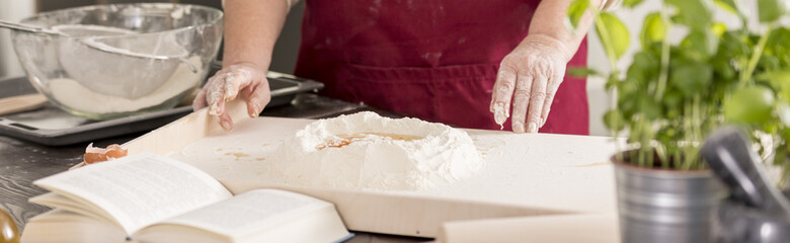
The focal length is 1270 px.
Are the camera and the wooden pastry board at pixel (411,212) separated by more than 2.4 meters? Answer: no
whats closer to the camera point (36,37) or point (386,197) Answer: point (386,197)
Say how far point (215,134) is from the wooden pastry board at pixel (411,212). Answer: 0.47 meters
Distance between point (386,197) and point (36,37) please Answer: 0.74 meters
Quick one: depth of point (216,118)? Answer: 1.74 meters
